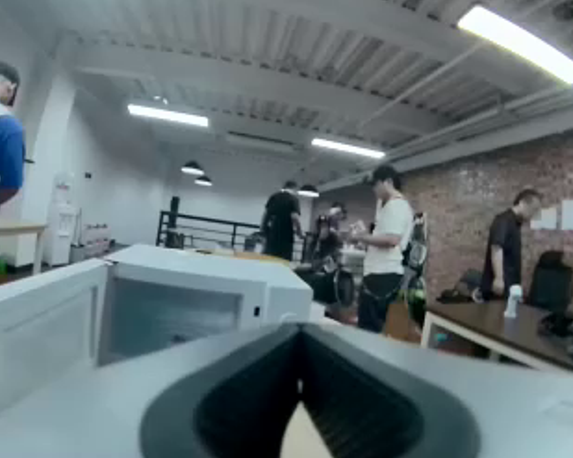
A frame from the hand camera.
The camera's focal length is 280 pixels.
> Which sits further from the lens, the surface at x=414, y=52 or the surface at x=104, y=225?
the surface at x=104, y=225
> Given the surface at x=407, y=149 and the surface at x=43, y=95, return the one closer to the camera.
the surface at x=43, y=95
> Okay, the surface at x=214, y=212 versus the surface at x=338, y=78: which one's closer to the camera?
the surface at x=338, y=78
> Checking: how far is the surface at x=323, y=203 from my camera right now? No need to be exact.
approximately 5.5 m
